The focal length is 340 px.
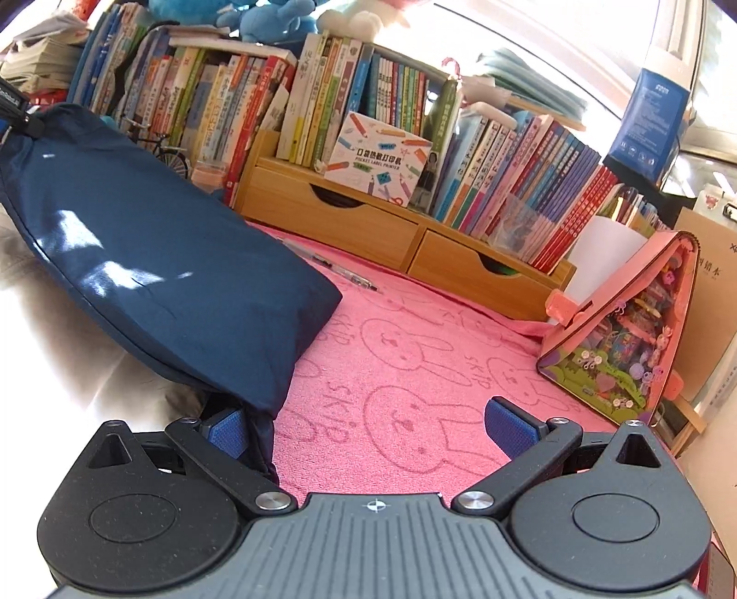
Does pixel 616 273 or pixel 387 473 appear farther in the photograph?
pixel 616 273

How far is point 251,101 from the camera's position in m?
0.385

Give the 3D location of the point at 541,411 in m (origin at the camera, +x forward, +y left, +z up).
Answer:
(0.305, -0.163, -0.092)

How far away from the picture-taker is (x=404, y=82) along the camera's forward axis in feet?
1.357

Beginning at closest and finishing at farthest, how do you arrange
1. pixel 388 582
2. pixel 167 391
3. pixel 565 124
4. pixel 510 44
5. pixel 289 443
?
pixel 388 582 < pixel 167 391 < pixel 289 443 < pixel 565 124 < pixel 510 44

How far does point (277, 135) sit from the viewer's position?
43.9cm

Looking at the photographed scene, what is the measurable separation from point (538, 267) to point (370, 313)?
32.1 cm

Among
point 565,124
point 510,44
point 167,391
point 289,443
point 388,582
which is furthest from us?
point 510,44

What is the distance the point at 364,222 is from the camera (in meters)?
0.435

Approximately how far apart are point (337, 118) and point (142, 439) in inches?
18.92

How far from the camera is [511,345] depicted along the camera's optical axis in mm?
419

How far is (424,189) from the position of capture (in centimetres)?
46.1

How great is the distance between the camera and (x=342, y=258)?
0.441 m

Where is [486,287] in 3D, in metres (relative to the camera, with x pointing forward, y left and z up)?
(0.471, -0.156, 0.043)

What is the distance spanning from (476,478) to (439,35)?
61.7 centimetres

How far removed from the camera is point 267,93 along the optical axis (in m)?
0.360

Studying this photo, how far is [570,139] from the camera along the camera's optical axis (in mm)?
416

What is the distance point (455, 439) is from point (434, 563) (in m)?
0.197

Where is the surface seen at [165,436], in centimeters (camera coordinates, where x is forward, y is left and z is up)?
(7.7, 5.7, -3.2)

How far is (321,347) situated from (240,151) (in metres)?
0.307

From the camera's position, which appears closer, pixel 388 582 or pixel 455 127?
pixel 388 582

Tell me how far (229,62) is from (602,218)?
0.604m

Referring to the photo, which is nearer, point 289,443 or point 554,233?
point 289,443
